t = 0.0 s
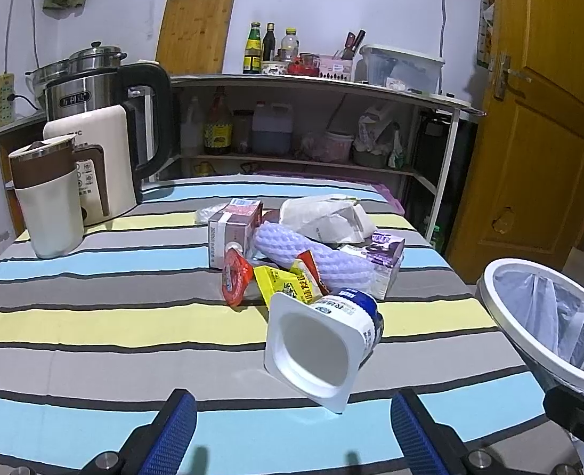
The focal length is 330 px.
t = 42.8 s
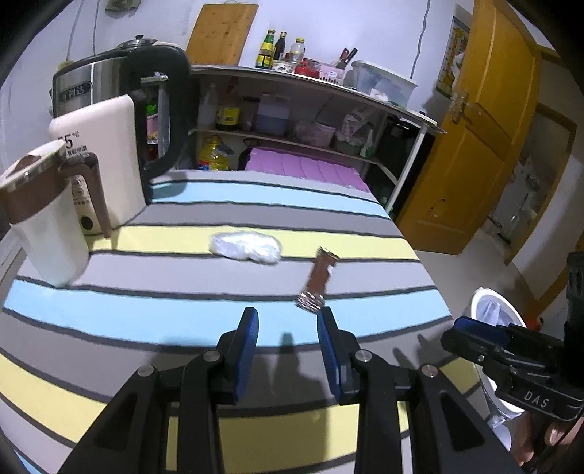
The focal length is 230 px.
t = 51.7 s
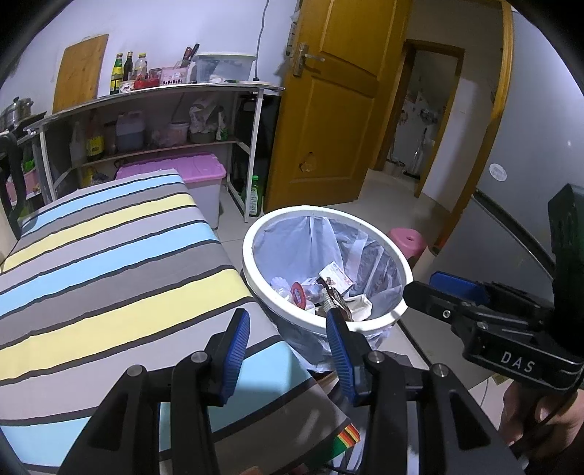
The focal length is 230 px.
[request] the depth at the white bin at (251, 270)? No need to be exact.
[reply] 0.25 meters.
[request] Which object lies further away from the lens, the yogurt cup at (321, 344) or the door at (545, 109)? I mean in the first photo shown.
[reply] The door.
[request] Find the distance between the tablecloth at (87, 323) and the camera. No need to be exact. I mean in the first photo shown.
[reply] 0.23 meters.
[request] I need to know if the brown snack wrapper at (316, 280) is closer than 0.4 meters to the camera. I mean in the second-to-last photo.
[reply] Yes.
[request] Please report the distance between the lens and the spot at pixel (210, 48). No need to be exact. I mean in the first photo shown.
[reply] 1.21 meters.
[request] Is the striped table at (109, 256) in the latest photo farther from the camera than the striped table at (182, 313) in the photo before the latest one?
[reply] Yes.
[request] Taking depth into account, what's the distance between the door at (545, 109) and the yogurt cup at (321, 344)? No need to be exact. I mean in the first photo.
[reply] 1.40 meters.
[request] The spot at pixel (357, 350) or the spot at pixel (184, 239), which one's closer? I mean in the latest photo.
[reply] The spot at pixel (357, 350).
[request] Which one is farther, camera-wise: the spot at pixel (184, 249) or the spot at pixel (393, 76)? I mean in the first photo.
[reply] The spot at pixel (393, 76).
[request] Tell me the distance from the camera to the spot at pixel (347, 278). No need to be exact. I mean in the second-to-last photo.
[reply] 0.25 meters.
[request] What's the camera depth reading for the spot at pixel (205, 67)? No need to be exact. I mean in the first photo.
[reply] 1.23 meters.
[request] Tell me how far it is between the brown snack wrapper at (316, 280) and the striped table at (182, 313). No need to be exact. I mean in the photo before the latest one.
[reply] 0.13 meters.
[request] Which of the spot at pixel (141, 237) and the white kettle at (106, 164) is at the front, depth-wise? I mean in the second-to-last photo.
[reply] The white kettle at (106, 164).
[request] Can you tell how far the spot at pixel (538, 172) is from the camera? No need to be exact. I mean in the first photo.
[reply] 1.08 meters.
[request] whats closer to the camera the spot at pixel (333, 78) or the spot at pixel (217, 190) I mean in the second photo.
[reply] The spot at pixel (217, 190).
